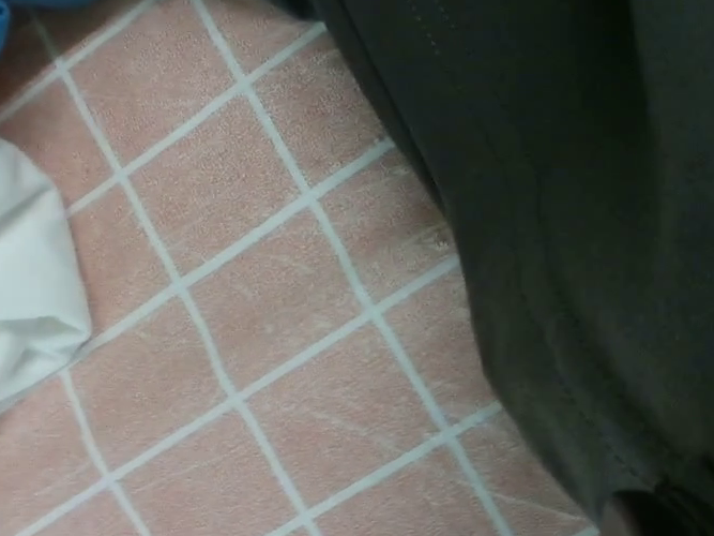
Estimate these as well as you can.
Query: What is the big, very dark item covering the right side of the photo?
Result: It is a piece of dark cloth with stitching.
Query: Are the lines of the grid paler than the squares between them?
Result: Yes, the lines are paler than the squares.
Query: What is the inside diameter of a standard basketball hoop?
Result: 18 inches (about 46 cm)
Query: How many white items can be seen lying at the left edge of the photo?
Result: There is one white item at the left edge.
Query: Judging from the image, how far is the spot at x=180, y=16 from the pink gridded desk at pixel x=244, y=463?
Result: 135 mm
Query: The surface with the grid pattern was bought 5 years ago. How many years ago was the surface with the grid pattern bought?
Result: 5 years ago
